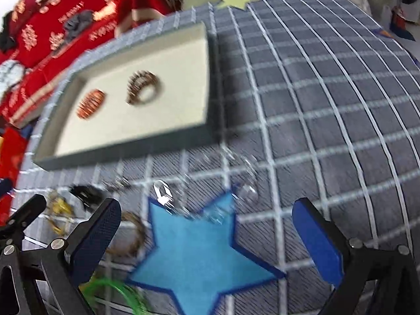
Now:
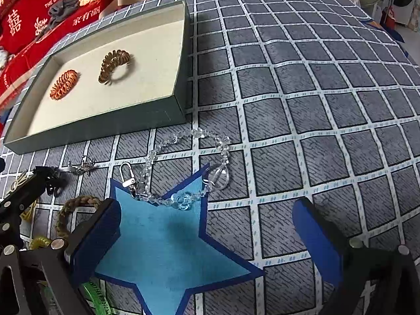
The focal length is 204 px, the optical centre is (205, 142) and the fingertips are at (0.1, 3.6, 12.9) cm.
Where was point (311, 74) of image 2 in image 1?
[326, 92]
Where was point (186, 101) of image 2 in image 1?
[213, 123]
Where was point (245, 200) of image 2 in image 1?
[269, 212]
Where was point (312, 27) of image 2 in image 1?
[326, 43]
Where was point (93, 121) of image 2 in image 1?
[128, 144]
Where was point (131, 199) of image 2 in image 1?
[167, 214]
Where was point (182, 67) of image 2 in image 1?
[207, 90]
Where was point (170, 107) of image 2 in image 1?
[199, 130]
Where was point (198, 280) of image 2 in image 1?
[229, 283]
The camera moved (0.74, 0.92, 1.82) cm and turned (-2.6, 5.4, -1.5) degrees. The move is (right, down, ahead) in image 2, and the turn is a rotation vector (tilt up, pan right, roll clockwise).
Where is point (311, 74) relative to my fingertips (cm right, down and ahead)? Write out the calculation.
Same point in image 1: (326, 92)
Lens distortion: too large to triangulate
Depth ≈ 17.4 cm
Right of the camera ≈ 10.4 cm
Down from the camera ≈ -6.7 cm
From the fingertips = (right, down, depth) - fingertips = (10.4, -6.7, 17.4) - (0.1, 3.6, 12.9) = (10.3, -10.3, 4.5) cm
Between the fingers? no
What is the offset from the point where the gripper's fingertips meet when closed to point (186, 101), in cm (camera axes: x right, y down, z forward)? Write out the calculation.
Same point in image 1: (213, 123)
Lens distortion: small
Without the rotation = (213, 123) rotated by (2.6, -5.4, 1.5) degrees = (194, 114)
Shift in y = 114 - 101 = 13 px
Pixels from centre = 114 - 142 = -28 px
Depth = (focal length * move down - pixels from centre * move ahead) / shift = (204 * 0.92 - (-28) * 1.82) / 13 = (187.68 - (-50.96)) / 13 = 238.64 / 13 = 18.4 cm
Right of the camera = (x - centre x) * depth / focal length = (186 - 205) * 18.4 / 204 = -1.7 cm
Down from the camera = (y - centre y) * depth / focal length = (101 - 142) * 18.4 / 204 = -3.7 cm
From the fingertips = (right, down, depth) - fingertips = (-1.7, -3.7, 18.4) - (0.1, 3.6, 12.9) = (-1.8, -7.3, 5.5) cm
Between the fingers? no
